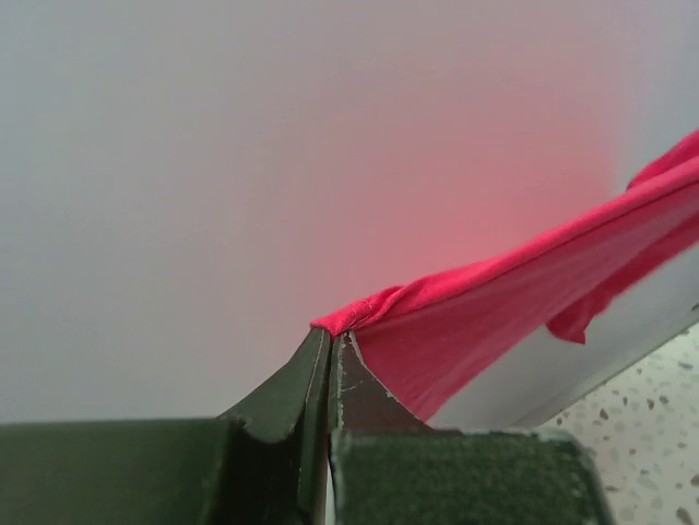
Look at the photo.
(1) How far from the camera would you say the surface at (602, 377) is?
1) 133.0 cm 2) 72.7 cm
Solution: 2
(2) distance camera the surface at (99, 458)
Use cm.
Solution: 3.2 cm
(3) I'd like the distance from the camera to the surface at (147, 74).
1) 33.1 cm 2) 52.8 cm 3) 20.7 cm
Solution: 1
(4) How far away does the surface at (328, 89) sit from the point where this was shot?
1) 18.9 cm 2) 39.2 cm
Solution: 2
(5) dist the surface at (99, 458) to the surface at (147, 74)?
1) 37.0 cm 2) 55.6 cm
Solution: 1
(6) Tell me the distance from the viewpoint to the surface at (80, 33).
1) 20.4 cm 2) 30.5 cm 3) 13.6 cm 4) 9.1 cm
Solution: 2
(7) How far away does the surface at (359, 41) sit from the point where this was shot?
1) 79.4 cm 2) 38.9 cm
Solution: 2
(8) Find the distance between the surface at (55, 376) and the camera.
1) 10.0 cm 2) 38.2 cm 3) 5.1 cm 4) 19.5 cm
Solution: 2
